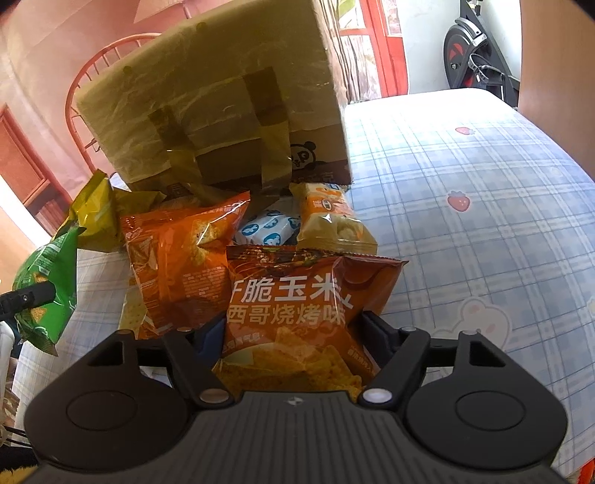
* **the surface at (316,363) camera distance (inches):** 4.3
* **straight-line distance the surface at (277,276) to the surface at (98,59) (inches):** 26.8
* **the surface at (216,231) depth from viewpoint (inches):** 8.1
* **the surface at (305,108) range from camera (inches):** 9.1
* **more remote of the surface at (98,59) and the surface at (122,222):** surface at (98,59)
